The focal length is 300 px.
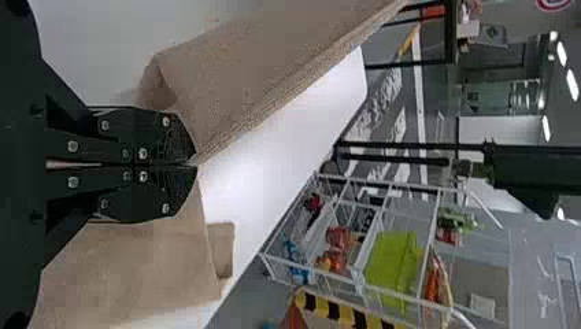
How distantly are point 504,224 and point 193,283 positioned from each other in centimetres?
256.6

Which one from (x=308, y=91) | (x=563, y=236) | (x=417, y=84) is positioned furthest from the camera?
(x=417, y=84)

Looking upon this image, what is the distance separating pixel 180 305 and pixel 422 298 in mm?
1227

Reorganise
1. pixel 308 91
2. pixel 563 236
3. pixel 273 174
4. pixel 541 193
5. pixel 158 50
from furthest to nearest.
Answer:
pixel 563 236
pixel 541 193
pixel 308 91
pixel 273 174
pixel 158 50

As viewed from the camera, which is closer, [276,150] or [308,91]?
[276,150]

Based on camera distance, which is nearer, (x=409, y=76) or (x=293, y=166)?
(x=293, y=166)

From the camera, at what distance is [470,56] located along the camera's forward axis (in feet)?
32.406

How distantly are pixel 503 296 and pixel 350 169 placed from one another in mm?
1488

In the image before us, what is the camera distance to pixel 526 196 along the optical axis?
69.29 inches

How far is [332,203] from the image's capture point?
7.223ft

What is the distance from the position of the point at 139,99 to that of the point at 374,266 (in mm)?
1397

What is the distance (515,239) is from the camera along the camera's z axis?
5.241 ft

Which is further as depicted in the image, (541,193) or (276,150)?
(541,193)

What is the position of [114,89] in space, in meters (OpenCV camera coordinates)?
(-0.183, -0.075, 0.300)

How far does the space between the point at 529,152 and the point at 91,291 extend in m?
2.111

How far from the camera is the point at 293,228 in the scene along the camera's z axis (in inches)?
75.73

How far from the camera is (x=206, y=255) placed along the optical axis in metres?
0.389

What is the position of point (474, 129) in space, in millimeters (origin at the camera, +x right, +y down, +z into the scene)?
(6077, -1139, 9988)

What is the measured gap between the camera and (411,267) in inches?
59.46

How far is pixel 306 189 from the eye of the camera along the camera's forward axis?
2.037 meters

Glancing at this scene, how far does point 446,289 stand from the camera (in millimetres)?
1259

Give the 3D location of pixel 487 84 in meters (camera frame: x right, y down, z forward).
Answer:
(6.451, -2.651, 9.905)

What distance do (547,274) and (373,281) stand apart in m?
0.843
